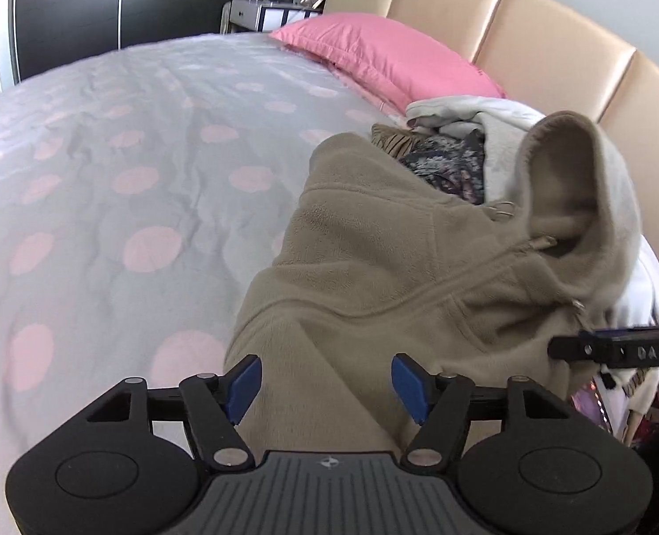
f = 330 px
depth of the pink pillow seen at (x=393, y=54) 29.5 inches.
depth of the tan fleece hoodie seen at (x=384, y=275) 10.3 inches.
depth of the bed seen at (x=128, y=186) 15.3 inches.
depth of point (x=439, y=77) 28.6 inches.
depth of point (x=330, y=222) 10.9 inches.
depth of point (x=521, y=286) 9.1 inches.
